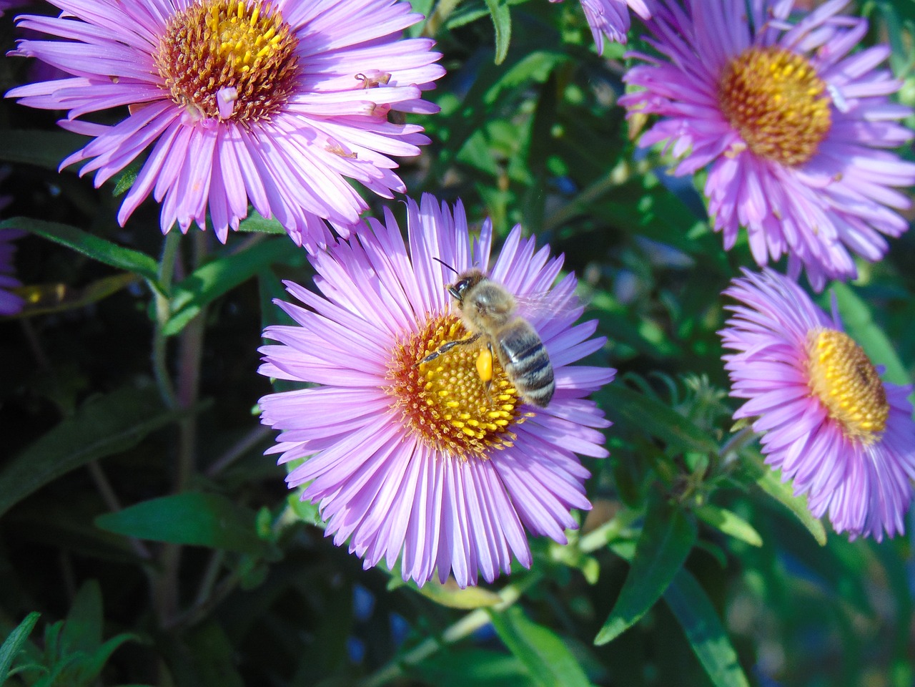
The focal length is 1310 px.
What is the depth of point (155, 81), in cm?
11.4
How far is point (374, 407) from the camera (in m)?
0.119
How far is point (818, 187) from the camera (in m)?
0.147
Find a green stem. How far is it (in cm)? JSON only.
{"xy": [184, 437], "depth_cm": 13.3}
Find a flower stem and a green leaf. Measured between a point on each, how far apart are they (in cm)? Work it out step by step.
Flower stem: pixel (164, 319), depth: about 12.0 cm
Green leaf: pixel (189, 523), depth: about 11.9 cm
Gap in the image plane: about 1.9 cm
Depth gap = 12.0 - 11.9 = 0.1 cm
Total distance = sqrt(gap in the image plane^2 + depth gap^2) = sqrt(1.9^2 + 0.1^2) = 1.9 cm
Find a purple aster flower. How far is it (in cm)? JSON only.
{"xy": [433, 412], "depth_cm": 12.3}
